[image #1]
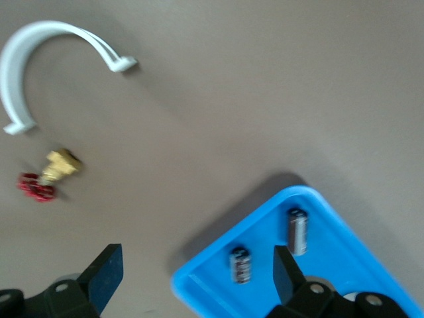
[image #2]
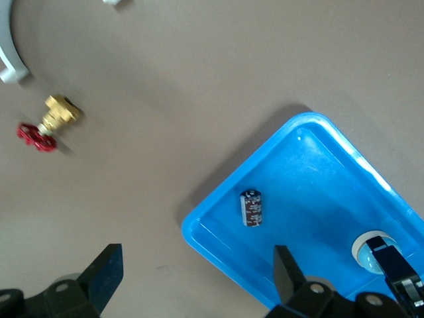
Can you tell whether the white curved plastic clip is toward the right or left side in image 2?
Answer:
Left.
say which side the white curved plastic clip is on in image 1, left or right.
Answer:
Left.
